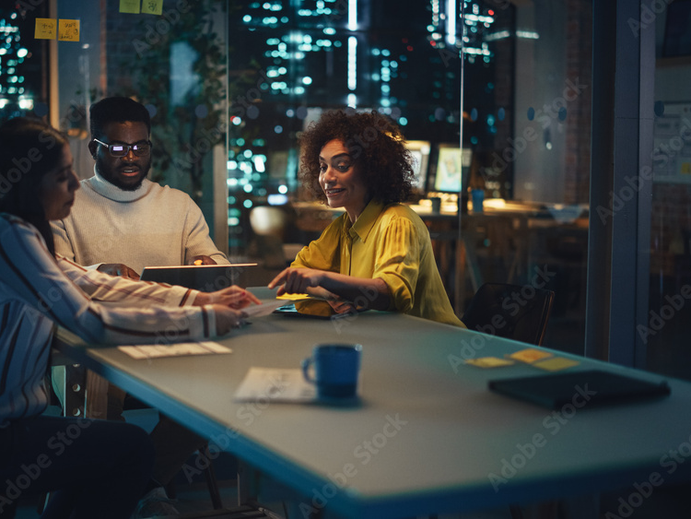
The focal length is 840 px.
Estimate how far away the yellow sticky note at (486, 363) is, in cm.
167.1
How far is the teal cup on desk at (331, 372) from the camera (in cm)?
139.0
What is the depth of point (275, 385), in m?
1.448
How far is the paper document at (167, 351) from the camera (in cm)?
181.3
